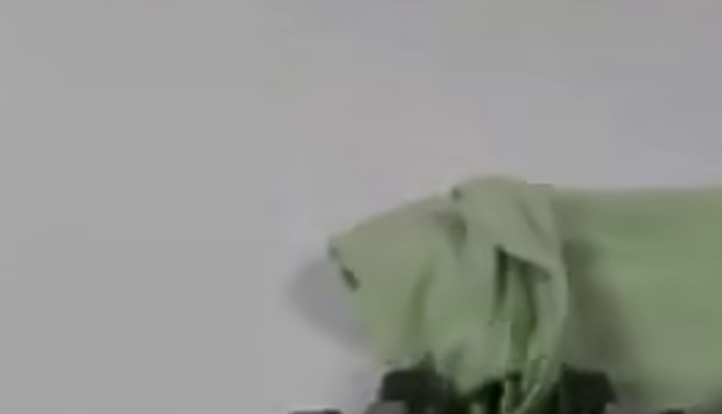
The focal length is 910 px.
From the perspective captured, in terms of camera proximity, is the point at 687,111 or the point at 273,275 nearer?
the point at 273,275

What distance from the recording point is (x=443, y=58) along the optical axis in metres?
0.410

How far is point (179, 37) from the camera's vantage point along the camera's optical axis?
419 mm

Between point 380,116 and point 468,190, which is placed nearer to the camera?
point 468,190

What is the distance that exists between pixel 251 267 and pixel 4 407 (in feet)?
0.267

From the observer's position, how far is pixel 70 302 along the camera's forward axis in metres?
0.275

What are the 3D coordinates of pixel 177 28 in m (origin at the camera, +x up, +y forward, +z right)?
(0.082, 0.424, -0.084)

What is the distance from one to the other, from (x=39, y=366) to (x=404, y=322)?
10.1 cm

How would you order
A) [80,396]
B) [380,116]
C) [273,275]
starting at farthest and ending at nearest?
[380,116] > [273,275] > [80,396]

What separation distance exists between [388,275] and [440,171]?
74mm

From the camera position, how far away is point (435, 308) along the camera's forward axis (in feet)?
0.867

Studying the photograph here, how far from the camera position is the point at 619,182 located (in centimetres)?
33.3

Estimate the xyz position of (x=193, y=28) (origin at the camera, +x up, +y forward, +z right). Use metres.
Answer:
(0.083, 0.425, -0.076)

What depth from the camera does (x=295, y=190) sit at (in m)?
0.324

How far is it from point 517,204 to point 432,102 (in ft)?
0.330

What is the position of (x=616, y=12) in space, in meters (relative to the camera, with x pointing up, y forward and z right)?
(0.101, 0.458, 0.133)

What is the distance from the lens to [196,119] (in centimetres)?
36.2

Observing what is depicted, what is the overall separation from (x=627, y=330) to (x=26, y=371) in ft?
0.554

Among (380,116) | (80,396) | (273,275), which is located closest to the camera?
(80,396)

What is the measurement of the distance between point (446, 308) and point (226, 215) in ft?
0.293

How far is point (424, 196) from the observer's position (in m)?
0.322

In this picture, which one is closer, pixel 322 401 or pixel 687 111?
pixel 322 401

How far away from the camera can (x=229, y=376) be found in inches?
9.95
